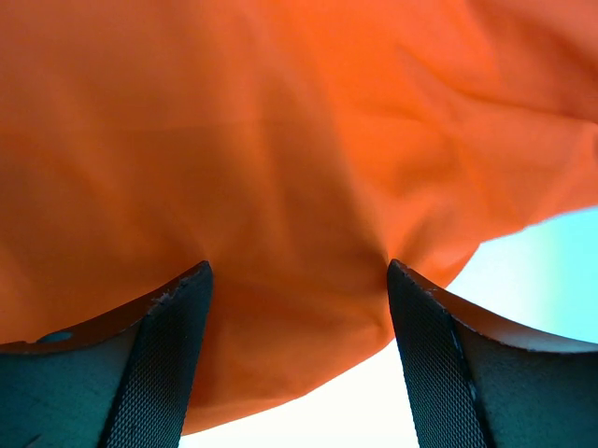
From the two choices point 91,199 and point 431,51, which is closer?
point 91,199

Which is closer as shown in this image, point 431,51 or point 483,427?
point 483,427

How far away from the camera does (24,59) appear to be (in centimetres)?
10.7

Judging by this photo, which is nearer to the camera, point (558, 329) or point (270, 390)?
point (270, 390)

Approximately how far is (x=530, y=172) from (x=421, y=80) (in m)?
0.084

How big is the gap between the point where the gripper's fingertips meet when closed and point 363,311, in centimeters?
3.3

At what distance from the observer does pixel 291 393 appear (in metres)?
0.154

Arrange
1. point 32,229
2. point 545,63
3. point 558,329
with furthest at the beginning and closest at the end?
point 558,329
point 545,63
point 32,229

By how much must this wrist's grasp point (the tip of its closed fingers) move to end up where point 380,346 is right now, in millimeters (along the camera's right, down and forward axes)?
(37, 37, 15)

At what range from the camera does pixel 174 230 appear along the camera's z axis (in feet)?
0.431

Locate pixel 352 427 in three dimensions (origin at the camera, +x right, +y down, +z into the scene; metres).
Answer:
(0.026, 0.105, 0.190)

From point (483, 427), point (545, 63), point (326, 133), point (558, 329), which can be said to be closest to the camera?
point (483, 427)

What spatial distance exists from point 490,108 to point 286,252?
0.125 m

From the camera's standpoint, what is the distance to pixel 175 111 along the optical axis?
12.6cm

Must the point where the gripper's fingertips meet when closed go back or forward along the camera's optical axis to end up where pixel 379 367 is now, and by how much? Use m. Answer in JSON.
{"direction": "forward", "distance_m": 0.040}

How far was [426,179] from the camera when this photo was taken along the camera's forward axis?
0.525 feet

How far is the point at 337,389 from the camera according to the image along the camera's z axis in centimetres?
18.1

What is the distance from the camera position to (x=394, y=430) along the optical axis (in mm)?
203

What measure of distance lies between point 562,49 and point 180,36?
185 mm

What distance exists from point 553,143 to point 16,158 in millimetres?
239

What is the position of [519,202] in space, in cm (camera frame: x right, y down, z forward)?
(11.5, -1.3, 19.2)

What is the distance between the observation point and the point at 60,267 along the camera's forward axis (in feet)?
0.387

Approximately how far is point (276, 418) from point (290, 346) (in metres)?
0.046

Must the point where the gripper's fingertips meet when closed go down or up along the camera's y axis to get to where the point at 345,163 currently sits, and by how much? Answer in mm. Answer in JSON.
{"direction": "up", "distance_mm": 42}

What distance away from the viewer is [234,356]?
143mm

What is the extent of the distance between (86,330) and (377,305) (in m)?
0.110

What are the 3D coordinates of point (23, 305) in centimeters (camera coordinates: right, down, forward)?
(-8.8, 2.5, 11.4)
